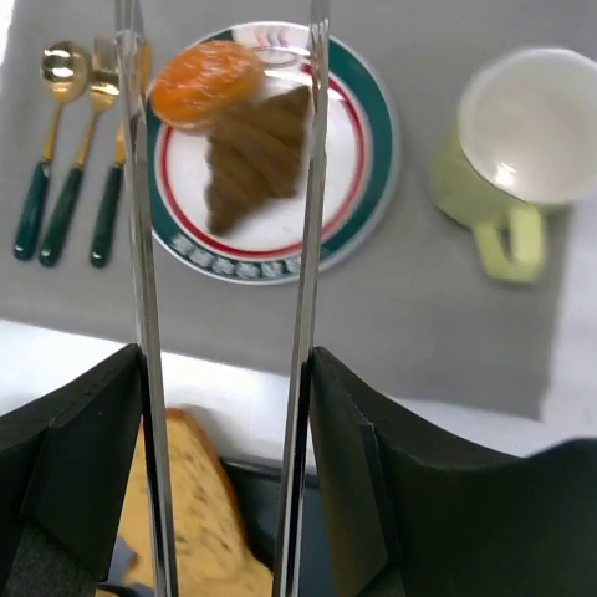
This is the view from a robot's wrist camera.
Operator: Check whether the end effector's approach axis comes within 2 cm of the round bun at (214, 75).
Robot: no
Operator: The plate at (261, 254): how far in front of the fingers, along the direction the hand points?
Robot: about 17.7 cm
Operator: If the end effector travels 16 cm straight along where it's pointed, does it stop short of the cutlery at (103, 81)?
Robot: yes
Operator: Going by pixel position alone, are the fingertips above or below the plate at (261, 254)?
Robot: below
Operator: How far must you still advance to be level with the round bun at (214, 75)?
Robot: about 25.5 cm
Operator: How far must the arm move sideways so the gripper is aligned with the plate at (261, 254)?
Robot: right by 1.8 cm
